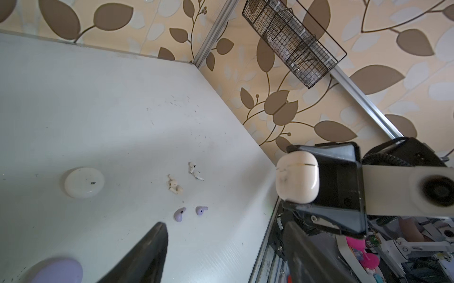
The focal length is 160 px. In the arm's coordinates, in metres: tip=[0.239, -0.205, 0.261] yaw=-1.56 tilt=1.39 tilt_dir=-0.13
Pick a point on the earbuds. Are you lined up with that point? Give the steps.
Earbuds: pixel (202, 210)
Going straight down, the gripper lands: below the picture
Error right in the picture ~ 0.106 m
Error up in the picture ~ 0.143 m
Picture right, in the arm's axes = (cos(yaw), sin(yaw)) = (cos(-1.56), sin(-1.56)) = (0.011, -1.000)
Picture up, in the arm's axes = (-sin(yaw), cos(yaw)) = (1.000, 0.011)
Move = error right * picture right + error up * picture up = 0.106 * (0.011, -1.000) + 0.143 * (1.000, 0.011) = (0.144, -0.104) m
Target = tip + move = (0.239, -0.205) + (0.144, -0.104) = (0.383, -0.309) m
Distance to move = sqrt(0.144**2 + (-0.104)**2) = 0.178 m
Lined up (within 0.02 m)? 0.178 >= 0.02, so no
